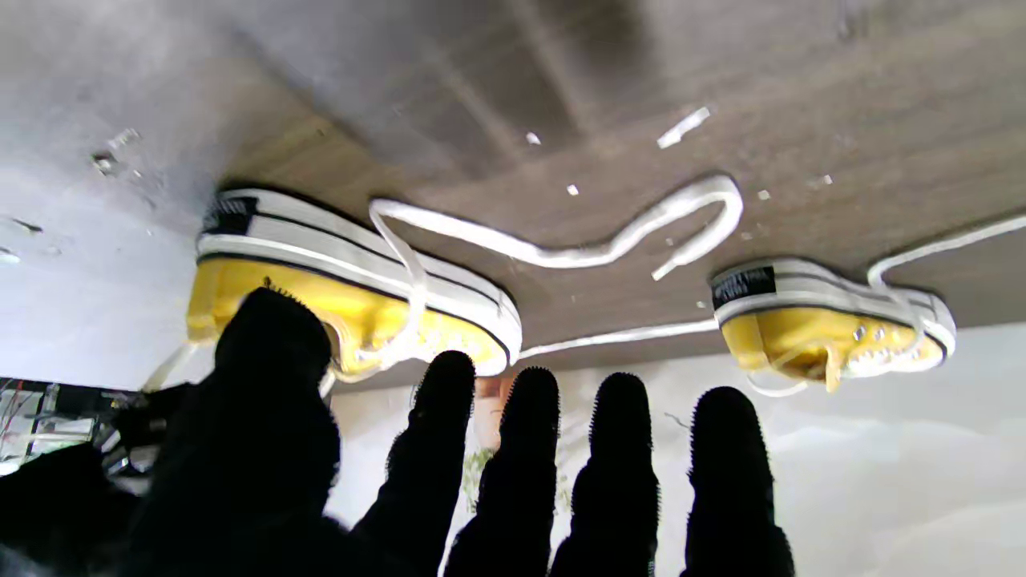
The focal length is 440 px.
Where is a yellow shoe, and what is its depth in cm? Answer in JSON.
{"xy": [283, 243], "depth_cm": 19.5}
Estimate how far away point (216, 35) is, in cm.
12.0
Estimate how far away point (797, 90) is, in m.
0.141
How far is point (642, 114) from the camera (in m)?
0.152
